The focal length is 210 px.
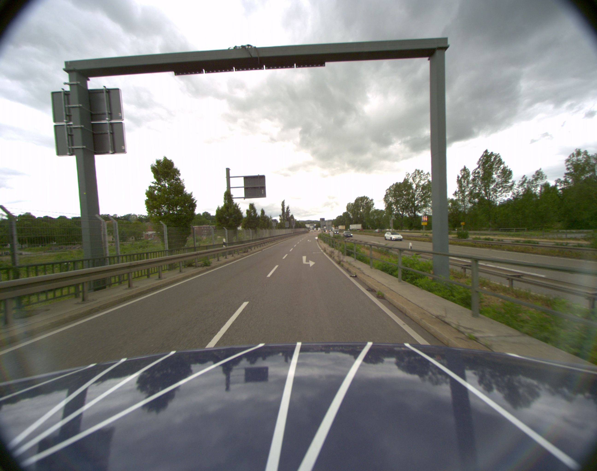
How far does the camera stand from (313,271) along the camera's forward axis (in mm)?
10058

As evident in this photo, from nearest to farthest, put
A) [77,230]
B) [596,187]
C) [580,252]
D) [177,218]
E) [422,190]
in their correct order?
[77,230]
[177,218]
[580,252]
[596,187]
[422,190]

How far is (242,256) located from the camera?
16.2 meters

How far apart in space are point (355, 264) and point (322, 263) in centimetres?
236

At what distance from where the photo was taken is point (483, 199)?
4905cm

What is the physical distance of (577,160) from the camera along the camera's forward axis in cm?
3733

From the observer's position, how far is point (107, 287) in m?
6.42

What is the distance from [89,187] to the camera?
6617 millimetres

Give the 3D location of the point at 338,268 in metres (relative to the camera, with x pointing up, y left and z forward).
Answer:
(-1.55, -1.93, 10.54)

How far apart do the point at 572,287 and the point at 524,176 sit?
55.1 meters

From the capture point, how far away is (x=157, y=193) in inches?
418

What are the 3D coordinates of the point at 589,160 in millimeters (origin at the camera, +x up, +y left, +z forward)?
(12409, -46625, 33747)

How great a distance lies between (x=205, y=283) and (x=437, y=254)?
8.04m

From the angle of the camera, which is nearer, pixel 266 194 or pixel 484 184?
pixel 266 194

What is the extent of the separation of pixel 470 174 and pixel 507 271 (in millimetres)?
58393

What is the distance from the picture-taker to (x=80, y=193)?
6.40 meters

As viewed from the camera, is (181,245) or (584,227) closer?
(181,245)

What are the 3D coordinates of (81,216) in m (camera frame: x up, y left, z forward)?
(0.65, 6.67, 6.41)

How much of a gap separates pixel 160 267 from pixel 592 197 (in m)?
56.0

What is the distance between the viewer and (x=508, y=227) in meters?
51.1

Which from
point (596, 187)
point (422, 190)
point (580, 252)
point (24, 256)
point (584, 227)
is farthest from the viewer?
point (422, 190)

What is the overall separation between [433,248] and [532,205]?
58413 millimetres
